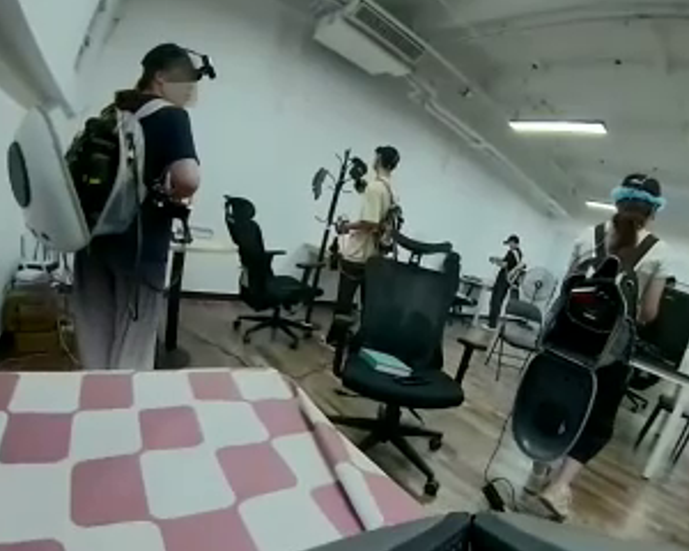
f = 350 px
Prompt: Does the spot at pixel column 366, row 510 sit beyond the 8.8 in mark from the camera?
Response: yes

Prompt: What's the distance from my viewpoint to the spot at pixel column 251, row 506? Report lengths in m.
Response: The spot at pixel column 251, row 506 sits about 0.273 m away.

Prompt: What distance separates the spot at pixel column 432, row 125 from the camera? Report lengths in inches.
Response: Roughly 184.6 in.

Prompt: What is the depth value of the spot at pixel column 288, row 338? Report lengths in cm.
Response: Close to 302.2 cm.

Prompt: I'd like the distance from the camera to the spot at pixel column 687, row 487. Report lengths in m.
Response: 1.210 m or so.

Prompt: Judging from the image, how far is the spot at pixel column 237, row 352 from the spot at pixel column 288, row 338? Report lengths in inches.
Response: ~22.7 in

